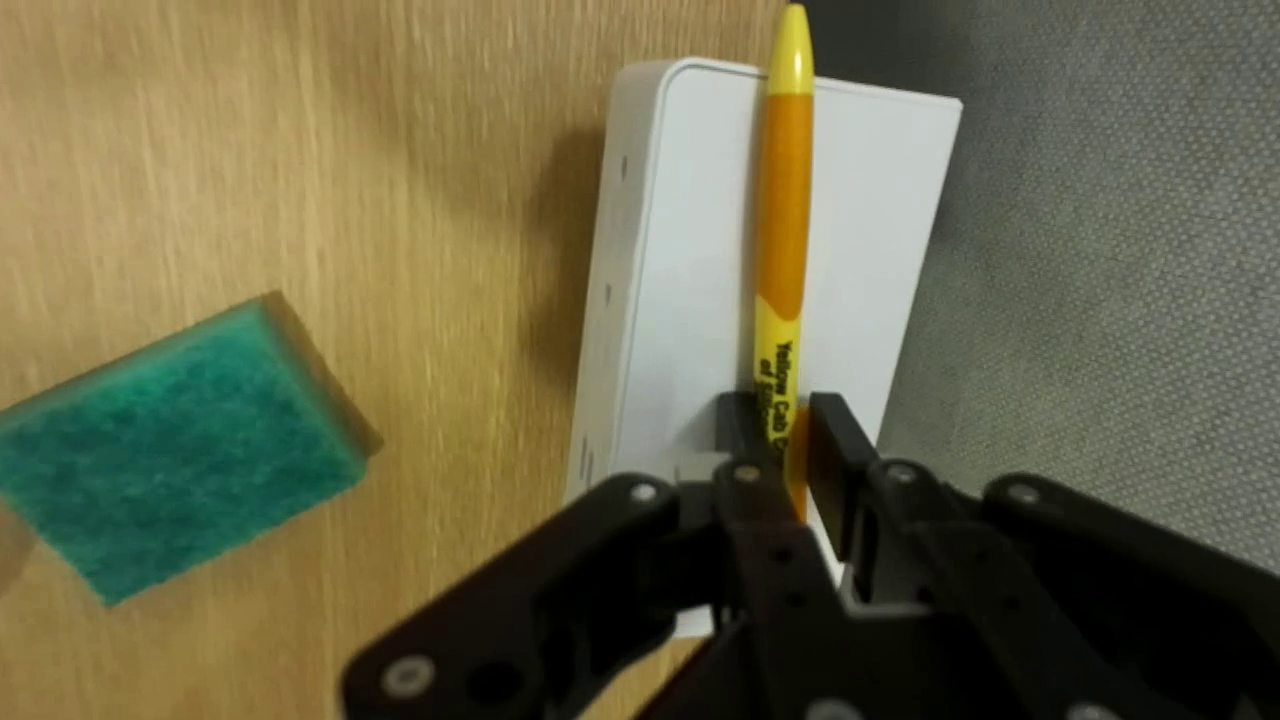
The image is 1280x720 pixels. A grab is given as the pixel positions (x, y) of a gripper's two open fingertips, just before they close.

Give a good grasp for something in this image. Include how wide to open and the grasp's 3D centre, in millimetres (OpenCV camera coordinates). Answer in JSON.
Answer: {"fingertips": [[702, 266], [842, 258]], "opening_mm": 31, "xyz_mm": [27, -21, 152]}

